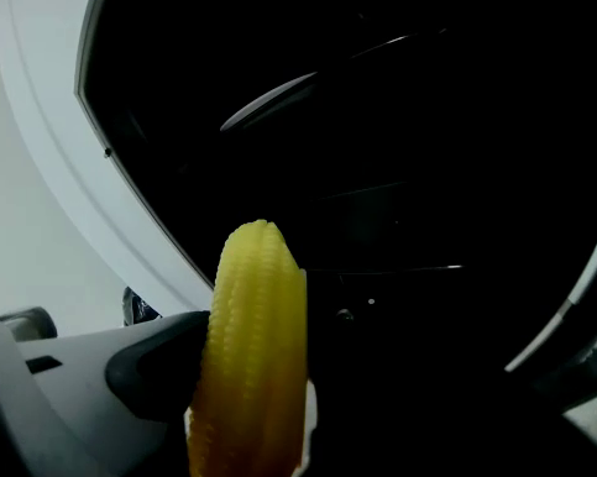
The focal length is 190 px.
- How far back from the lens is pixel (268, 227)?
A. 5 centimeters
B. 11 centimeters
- B.
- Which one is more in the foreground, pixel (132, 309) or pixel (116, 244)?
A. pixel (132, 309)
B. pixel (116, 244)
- B.
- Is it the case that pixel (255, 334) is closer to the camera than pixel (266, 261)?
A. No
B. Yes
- B.
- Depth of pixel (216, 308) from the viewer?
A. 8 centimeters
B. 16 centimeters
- A.
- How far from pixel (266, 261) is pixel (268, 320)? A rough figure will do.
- 3 centimeters.
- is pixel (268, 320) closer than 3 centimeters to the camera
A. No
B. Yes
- A.
